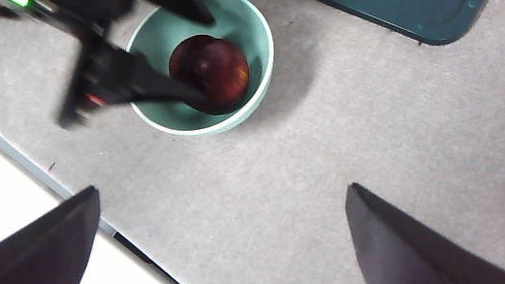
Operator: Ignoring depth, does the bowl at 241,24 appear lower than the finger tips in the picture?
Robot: no
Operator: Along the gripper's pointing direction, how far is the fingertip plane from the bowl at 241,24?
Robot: 24.5 cm
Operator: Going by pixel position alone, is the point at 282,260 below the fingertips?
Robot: yes
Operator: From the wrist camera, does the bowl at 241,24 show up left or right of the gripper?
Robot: right
